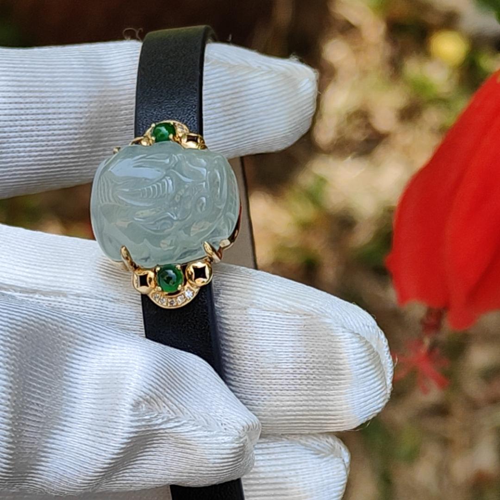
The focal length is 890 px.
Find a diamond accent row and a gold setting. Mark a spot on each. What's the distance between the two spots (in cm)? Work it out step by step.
Diamond accent row: at (174, 298), depth ≈ 12.4 cm
Gold setting: at (189, 268), depth ≈ 12.5 cm
Gap across the image ≈ 0.5 cm
Depth gap = 12.5 - 12.4 = 0.1 cm
Distance = sqrt(gap across the image^2 + depth gap^2) = sqrt(0.5^2 + 0.1^2) = 0.5 cm
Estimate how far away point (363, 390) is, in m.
0.133
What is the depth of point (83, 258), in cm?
13.3
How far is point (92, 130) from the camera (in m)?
0.141
